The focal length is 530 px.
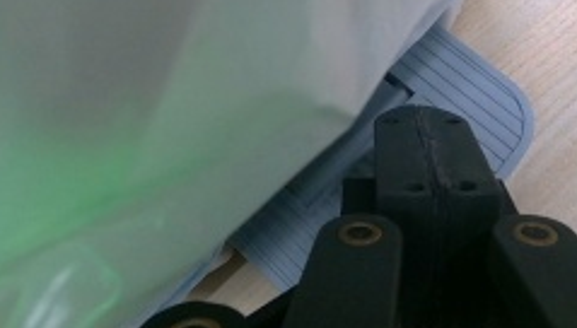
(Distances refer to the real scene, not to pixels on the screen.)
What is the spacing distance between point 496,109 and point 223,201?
6.5 cm

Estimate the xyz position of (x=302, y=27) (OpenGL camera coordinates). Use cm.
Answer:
(0.3, 3.1, -11.7)

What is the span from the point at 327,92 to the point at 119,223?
0.050 meters

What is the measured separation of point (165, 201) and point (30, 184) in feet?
0.110

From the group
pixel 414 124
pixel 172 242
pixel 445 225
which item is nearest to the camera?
pixel 445 225

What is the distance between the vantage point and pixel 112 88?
117 mm

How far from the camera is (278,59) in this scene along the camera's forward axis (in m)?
0.118

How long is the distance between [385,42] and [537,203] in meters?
0.051

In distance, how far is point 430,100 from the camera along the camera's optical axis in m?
0.115

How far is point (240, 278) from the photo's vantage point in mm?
115

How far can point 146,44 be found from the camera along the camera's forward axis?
0.407 feet

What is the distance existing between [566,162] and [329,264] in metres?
0.075

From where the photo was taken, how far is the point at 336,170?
0.113 meters

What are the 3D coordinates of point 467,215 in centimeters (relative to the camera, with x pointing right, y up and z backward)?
(2.5, -0.7, -7.2)

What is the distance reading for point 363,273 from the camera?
0.062m

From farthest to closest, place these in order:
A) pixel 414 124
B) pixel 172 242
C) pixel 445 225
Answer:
pixel 172 242 → pixel 414 124 → pixel 445 225

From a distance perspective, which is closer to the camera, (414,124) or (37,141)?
(414,124)

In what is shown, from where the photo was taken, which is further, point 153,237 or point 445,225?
point 153,237

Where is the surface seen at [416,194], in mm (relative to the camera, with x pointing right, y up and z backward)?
(18, -4, -74)

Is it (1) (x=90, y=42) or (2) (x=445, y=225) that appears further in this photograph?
(1) (x=90, y=42)

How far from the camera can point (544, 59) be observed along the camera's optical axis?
12.1cm

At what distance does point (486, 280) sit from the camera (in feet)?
0.245

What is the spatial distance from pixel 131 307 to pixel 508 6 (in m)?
0.113
